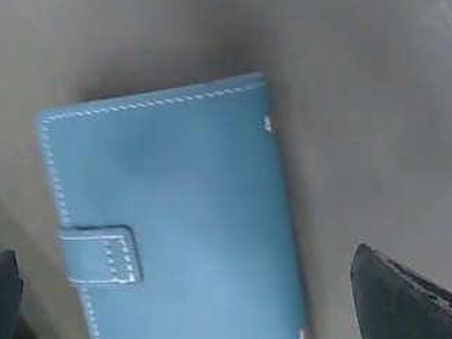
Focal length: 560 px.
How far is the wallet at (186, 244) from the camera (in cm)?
19.3
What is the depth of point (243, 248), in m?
0.178
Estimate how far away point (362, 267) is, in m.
0.142
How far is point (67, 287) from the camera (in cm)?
23.1
